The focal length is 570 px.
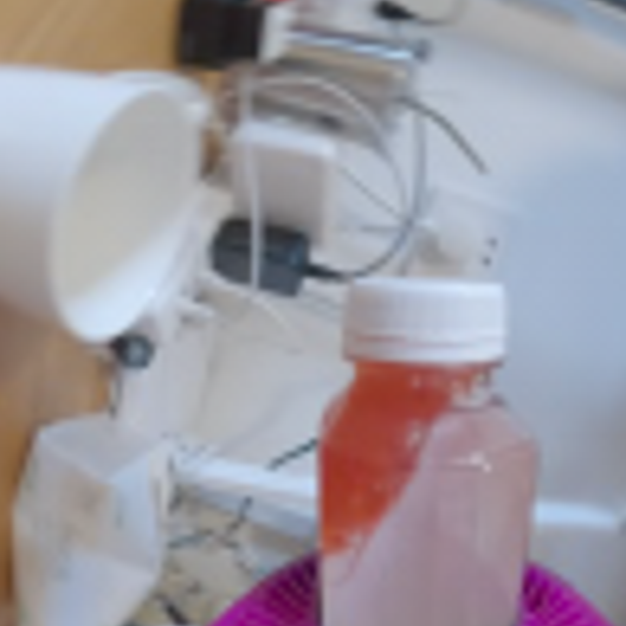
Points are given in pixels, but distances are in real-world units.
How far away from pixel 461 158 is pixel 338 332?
0.181 meters

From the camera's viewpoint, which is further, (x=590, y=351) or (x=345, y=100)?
(x=590, y=351)

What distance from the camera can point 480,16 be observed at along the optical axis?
0.458 metres

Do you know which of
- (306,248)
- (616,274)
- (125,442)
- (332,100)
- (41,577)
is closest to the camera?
(41,577)

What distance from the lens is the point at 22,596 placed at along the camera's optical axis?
0.260 m

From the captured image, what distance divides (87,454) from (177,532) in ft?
0.475

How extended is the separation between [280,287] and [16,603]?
270 millimetres

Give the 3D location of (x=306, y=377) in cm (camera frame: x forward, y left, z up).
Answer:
(47.5, 0.6, -5.4)

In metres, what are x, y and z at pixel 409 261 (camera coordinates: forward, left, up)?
(0.460, -0.079, 0.043)

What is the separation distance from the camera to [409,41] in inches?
13.25

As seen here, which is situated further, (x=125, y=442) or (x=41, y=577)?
(x=125, y=442)

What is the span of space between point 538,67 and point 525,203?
0.435ft

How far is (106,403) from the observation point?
1.143ft

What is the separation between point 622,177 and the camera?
1.439 feet

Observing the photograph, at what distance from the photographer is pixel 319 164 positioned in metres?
0.343

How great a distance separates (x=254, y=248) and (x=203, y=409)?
19.6cm

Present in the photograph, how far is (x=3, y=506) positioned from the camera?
10.00 inches

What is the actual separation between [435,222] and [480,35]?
0.615 feet

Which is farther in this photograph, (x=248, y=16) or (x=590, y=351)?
(x=590, y=351)

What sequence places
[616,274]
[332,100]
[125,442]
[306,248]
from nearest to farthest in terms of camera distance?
[125,442]
[332,100]
[306,248]
[616,274]

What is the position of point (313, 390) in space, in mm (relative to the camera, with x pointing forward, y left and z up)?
(474, 1, -65)

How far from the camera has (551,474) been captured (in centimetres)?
44.6

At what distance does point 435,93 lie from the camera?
18.20 inches
